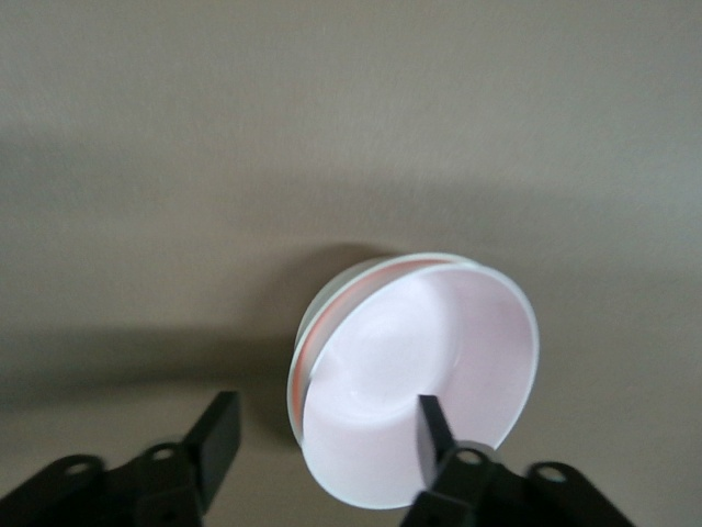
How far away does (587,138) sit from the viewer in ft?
0.80

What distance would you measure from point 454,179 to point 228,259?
0.12 m

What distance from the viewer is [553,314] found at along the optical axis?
0.26 meters

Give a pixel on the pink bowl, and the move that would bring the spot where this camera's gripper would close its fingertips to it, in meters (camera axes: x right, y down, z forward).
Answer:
[440,374], offset (0.056, -0.006, 0.060)

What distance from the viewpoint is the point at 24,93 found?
16.3cm

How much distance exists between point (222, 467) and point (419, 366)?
0.11 meters

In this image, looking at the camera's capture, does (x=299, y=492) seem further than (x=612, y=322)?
No

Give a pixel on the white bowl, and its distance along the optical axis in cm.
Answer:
(316, 320), 17.5 cm

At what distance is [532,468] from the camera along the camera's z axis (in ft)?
0.35

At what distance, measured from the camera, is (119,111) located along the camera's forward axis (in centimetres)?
17.3

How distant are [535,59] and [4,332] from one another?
0.28m

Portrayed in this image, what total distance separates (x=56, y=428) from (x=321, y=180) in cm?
16.8

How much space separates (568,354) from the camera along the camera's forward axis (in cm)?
27.5

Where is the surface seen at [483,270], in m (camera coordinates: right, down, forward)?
(0.060, 0.001, 0.198)

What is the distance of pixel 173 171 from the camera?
0.18 meters

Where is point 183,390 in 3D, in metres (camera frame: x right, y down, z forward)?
(-0.083, 0.060, 0.206)

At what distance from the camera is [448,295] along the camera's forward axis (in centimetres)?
21.1

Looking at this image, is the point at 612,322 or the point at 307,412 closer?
the point at 307,412

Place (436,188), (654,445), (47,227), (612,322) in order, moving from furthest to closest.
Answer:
1. (654,445)
2. (612,322)
3. (436,188)
4. (47,227)
